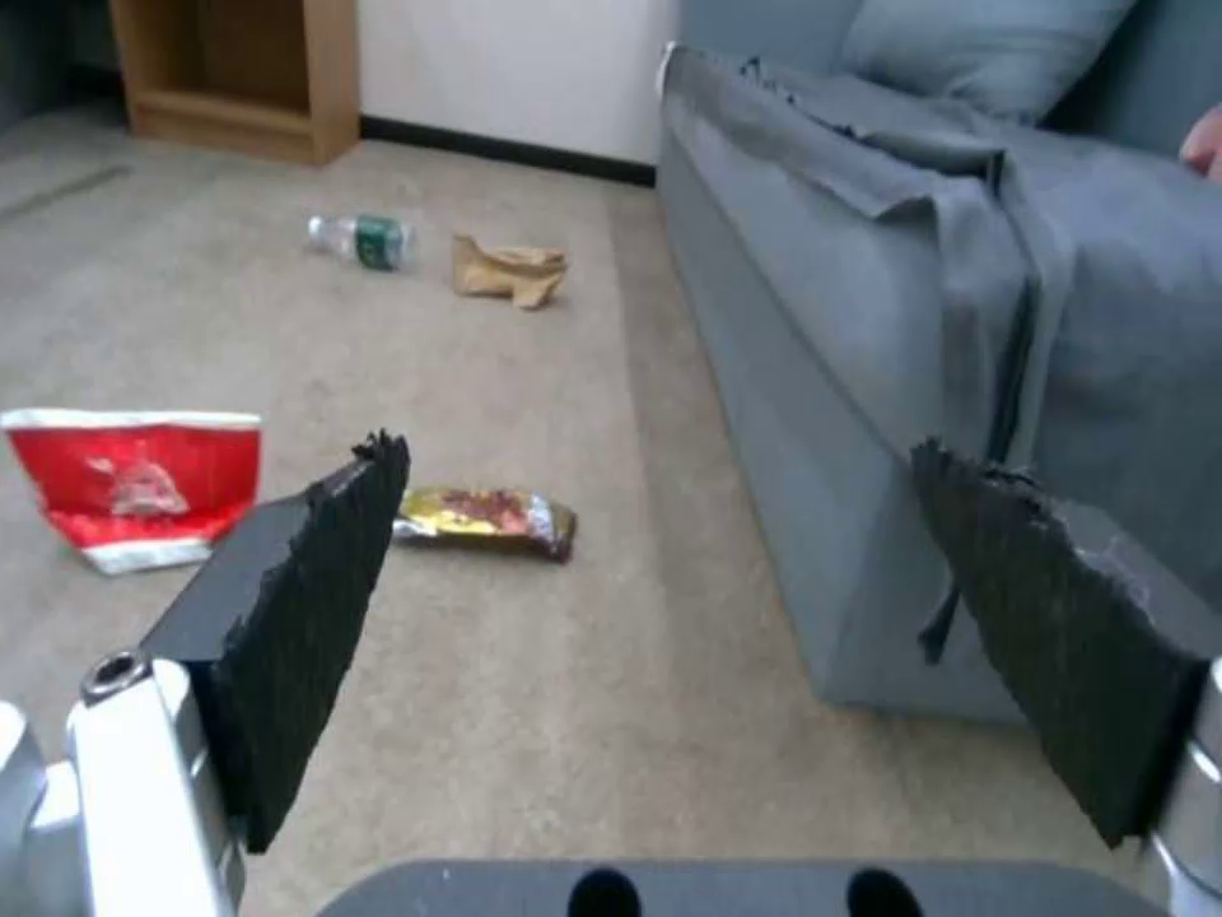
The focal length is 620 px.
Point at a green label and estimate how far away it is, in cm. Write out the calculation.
Position in the image: (379, 237)
Edges: (356, 241), (401, 245)
Span in pixels = √((401 - 356)² + (245 - 241)²) = 45 px
Physical span ≈ 7.2 cm
Depth = focal length × physical span / span in pixels = 620 × 7.2 / 45 = 99.2 cm
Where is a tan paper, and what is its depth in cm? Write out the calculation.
Position in the image: (523, 275)
Edges: (453, 265), (560, 282)
Span in pixels = √((560 - 453)² + (282 - 265)²) = 108 px
Physical span ≈ 17.3 cm
Depth = focal length × physical span / span in pixels = 620 × 17.3 / 108 = 99.3 cm
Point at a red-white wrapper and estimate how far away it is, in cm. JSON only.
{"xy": [141, 488], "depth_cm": 48.7}
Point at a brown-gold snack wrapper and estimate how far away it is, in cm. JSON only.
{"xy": [511, 520], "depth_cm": 56.4}
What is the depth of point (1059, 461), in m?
0.34
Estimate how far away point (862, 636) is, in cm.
46.4
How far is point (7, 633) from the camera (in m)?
0.43
